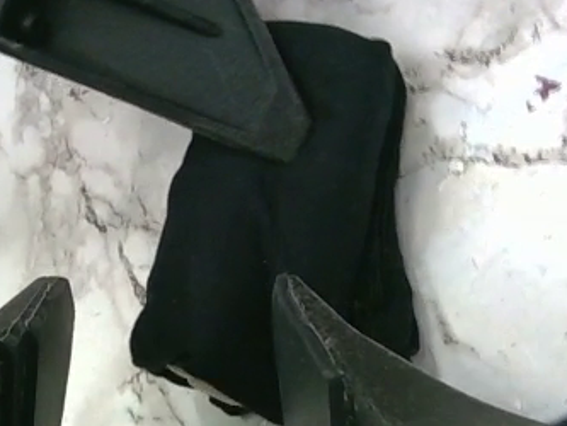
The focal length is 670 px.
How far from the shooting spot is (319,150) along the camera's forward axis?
16.8cm

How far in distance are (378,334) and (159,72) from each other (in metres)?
0.082

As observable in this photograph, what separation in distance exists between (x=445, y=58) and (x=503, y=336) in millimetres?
81

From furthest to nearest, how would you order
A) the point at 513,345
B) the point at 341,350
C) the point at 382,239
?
1. the point at 382,239
2. the point at 513,345
3. the point at 341,350

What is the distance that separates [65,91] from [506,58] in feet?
0.655

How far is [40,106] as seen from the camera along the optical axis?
1.013ft

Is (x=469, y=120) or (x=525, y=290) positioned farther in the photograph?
(x=469, y=120)

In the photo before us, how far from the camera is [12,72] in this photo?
33.9 cm

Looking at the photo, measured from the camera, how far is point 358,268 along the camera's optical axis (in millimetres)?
165

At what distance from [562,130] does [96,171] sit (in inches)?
6.70

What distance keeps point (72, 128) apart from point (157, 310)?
0.149 metres

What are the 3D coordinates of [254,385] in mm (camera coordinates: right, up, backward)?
(-7, -41, -158)

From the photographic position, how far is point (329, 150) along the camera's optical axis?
168 mm

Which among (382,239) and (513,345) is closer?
(513,345)

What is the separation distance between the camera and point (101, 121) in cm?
27.5

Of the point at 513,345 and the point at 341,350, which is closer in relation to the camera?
the point at 341,350

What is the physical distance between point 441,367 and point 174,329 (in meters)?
0.062

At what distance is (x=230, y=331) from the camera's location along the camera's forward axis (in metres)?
0.155

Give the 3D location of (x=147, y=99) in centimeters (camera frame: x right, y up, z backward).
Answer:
(-3.3, 2.8, -15.9)

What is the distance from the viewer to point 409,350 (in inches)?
6.27

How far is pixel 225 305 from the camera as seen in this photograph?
15.6 centimetres

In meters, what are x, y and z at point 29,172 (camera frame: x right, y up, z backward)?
(-0.114, 0.018, -0.290)

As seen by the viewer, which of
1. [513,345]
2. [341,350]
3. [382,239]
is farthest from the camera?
[382,239]
